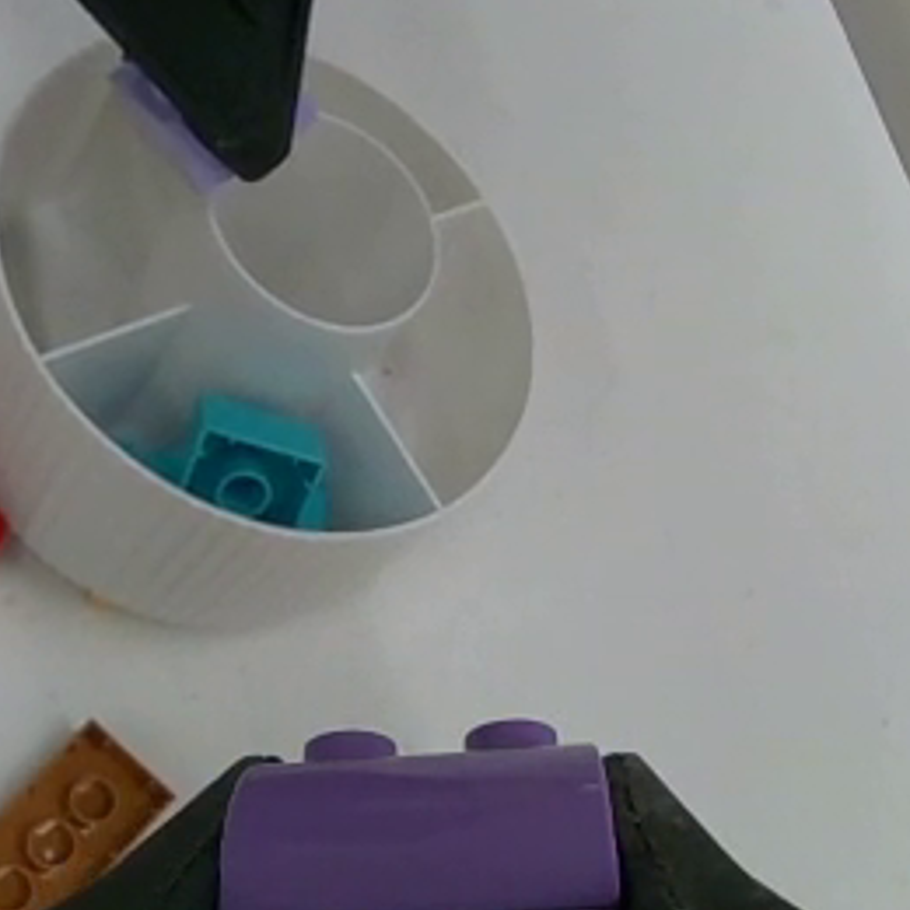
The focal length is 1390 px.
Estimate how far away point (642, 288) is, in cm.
56.0
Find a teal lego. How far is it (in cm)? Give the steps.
Location: (246, 470)
Edges: (187, 437), (328, 489)
Apparent size = √((328 - 187)² + (489 - 437)²) = 150 px
True size ≈ 3.7 cm
Depth = focal length · true size / apparent size = 1390 · 3.7 / 150 = 34.3 cm
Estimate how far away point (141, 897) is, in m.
0.102
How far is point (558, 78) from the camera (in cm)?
57.8
